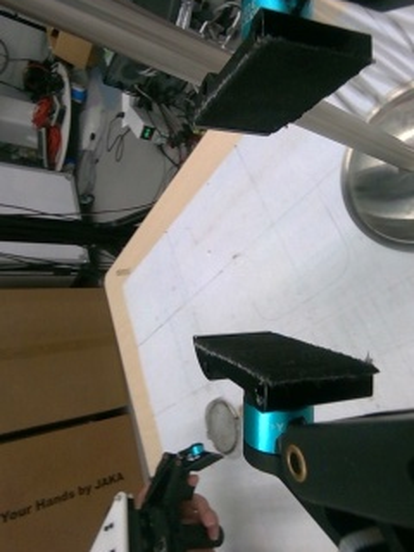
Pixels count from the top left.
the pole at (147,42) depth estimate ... 0.15 m.
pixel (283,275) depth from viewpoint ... 0.44 m.
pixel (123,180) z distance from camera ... 2.23 m.
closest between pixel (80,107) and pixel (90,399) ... Pixel (90,399).
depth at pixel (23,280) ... 2.18 m.
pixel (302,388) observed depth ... 0.07 m.
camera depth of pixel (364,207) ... 0.35 m.
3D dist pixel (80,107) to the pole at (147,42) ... 3.01 m.
